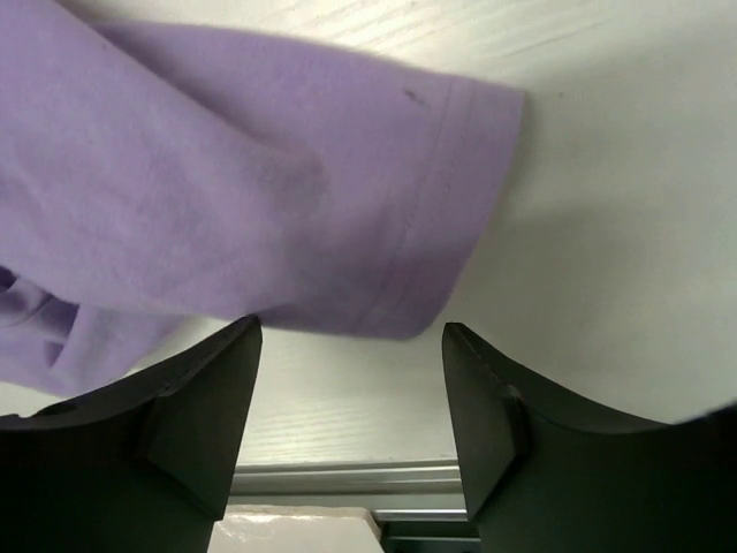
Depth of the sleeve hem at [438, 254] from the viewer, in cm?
13.7
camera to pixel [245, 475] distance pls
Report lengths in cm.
26.7
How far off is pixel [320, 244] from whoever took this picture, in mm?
130
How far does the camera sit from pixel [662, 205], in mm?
134
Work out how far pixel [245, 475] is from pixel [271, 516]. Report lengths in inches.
1.4
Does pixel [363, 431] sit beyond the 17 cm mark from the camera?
Yes.
